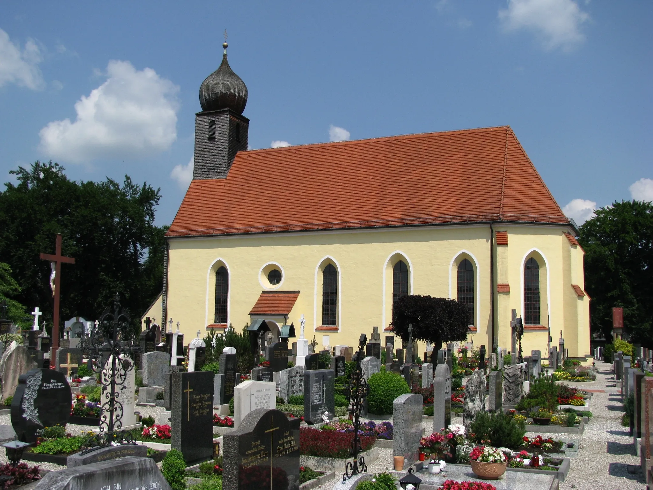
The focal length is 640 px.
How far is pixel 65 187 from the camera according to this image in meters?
36.9

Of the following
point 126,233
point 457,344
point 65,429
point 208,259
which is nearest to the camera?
point 65,429

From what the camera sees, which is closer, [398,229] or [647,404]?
[647,404]

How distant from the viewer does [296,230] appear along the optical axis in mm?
27578

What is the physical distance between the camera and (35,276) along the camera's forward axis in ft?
116

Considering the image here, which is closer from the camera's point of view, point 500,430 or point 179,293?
point 500,430

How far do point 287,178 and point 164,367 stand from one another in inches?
587

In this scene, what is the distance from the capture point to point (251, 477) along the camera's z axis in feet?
20.7

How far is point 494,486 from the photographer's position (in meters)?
7.41

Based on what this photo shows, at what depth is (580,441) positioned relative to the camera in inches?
429

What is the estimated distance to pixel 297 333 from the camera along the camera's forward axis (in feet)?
89.0

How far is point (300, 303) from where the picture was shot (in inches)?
1087

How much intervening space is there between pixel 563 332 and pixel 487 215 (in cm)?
534

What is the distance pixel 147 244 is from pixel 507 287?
931 inches

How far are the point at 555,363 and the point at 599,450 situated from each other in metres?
12.4

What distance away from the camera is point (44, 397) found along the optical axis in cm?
1059

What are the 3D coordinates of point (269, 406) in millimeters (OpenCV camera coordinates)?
(-953, 2724, 10836)

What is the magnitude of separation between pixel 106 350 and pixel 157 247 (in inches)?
1303

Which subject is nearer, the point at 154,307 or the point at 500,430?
the point at 500,430

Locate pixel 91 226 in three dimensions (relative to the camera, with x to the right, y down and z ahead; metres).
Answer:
(-13.28, -1.07, 36.44)

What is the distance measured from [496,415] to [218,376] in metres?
6.52

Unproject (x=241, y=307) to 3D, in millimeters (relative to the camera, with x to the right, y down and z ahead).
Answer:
(-3765, 2776, 28516)

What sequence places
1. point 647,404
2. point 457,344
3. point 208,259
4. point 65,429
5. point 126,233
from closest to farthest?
point 647,404, point 65,429, point 457,344, point 208,259, point 126,233
